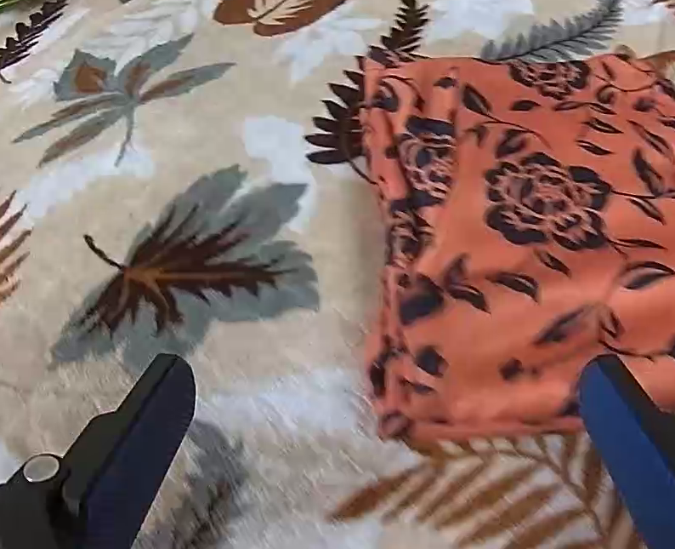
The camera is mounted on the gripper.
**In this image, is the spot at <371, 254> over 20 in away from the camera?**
no

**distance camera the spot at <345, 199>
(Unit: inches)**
Close to 12.7 in.

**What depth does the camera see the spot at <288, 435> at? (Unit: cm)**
It's 24.0 cm away.

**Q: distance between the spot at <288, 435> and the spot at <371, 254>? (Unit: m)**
My estimate is 0.113 m.

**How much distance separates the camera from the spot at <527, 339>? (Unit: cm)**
Roughly 21.9 cm from the viewpoint.

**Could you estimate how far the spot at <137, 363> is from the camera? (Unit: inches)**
10.3 in.

